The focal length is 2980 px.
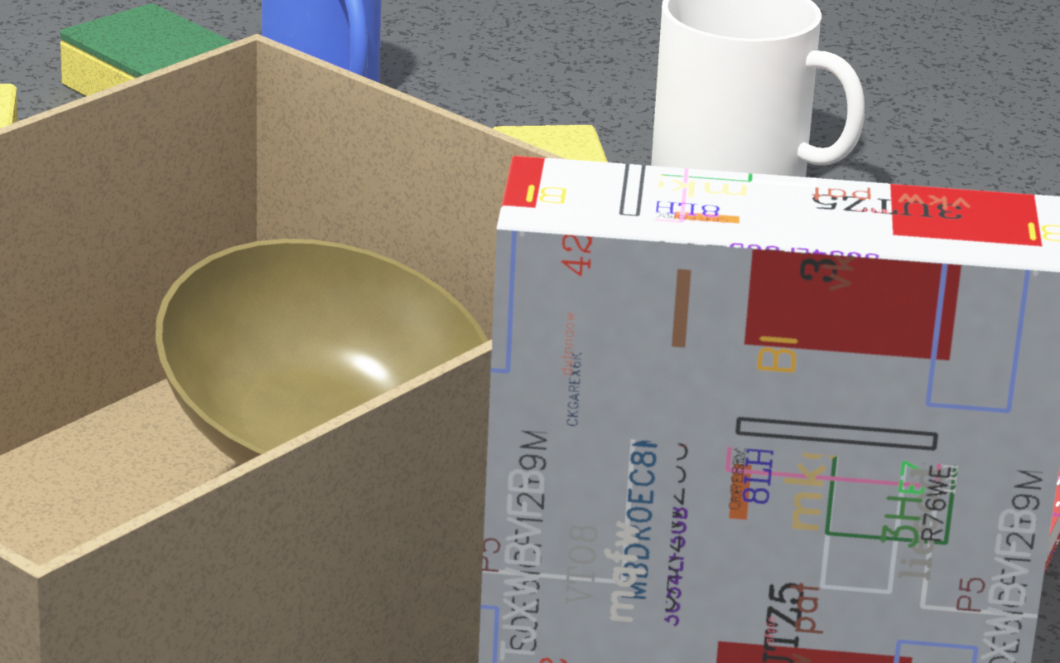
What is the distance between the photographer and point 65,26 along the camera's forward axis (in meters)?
1.92

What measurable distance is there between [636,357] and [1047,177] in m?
0.80

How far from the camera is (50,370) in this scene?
4.738ft

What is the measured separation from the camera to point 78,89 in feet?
5.98

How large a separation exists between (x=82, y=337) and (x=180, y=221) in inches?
3.05

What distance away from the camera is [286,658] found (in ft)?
3.84

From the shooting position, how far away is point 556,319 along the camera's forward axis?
102.5 centimetres

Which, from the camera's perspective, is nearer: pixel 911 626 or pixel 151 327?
pixel 911 626

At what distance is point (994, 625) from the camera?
1068 mm

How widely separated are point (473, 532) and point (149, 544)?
7.65 inches

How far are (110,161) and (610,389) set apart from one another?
0.46m

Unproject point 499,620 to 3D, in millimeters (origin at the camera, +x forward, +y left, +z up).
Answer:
(1085, 11, -105)

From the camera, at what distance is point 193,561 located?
110.5 centimetres

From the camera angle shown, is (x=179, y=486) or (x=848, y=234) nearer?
(x=848, y=234)

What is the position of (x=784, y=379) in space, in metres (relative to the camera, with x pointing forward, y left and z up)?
(1.029, -0.088, -0.016)

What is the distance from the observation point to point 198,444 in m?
1.46

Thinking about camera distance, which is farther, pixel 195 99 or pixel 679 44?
pixel 679 44
